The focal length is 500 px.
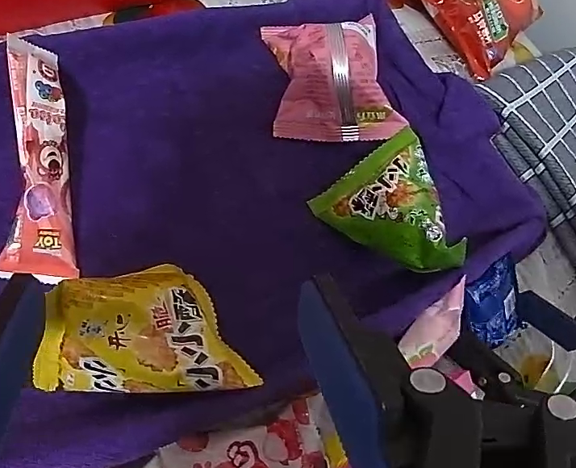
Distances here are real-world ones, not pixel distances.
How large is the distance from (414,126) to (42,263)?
0.818 ft

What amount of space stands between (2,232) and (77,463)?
0.385ft

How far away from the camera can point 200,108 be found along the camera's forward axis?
0.279 meters

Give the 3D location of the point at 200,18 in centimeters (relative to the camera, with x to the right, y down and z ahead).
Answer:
(-4.9, -12.9, 27.3)

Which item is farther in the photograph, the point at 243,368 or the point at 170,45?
the point at 170,45

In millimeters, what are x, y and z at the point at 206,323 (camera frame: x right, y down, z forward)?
(-31, 36, 193)

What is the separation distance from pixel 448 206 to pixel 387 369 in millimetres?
247

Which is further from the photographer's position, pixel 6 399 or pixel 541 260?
pixel 541 260

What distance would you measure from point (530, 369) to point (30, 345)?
29.7cm

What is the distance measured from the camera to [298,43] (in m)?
0.283

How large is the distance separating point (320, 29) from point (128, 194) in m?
0.149

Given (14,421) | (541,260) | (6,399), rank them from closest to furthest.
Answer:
(6,399) < (14,421) < (541,260)

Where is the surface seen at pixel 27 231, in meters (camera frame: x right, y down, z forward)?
(-0.114, 0.001, 0.198)

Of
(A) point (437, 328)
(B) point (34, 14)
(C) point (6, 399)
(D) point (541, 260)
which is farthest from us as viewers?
(D) point (541, 260)

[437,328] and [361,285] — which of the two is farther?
[361,285]

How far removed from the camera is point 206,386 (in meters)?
0.182

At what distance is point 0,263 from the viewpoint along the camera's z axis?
0.647 ft

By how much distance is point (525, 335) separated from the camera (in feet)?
0.984

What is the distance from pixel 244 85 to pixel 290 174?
0.218 feet

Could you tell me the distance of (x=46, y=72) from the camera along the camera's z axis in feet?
0.710

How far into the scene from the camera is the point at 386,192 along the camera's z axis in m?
0.249

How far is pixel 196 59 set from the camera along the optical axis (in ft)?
0.936

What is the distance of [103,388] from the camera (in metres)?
0.180
